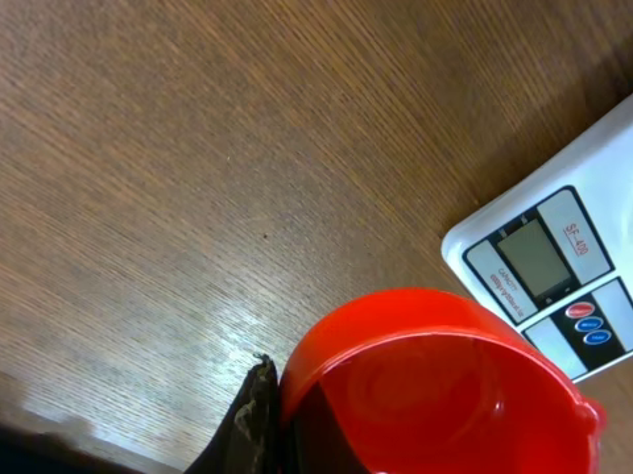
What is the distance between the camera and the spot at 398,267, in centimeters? approximately 22 centimeters
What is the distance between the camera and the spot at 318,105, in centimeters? approximately 17 centimeters
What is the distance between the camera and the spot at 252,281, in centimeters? approximately 20 centimeters
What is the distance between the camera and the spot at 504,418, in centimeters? approximately 10 centimeters
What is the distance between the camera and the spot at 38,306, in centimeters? approximately 18 centimeters
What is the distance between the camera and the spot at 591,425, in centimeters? approximately 9 centimeters
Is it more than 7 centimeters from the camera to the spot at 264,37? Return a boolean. true
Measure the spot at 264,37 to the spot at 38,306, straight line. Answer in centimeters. approximately 15 centimeters
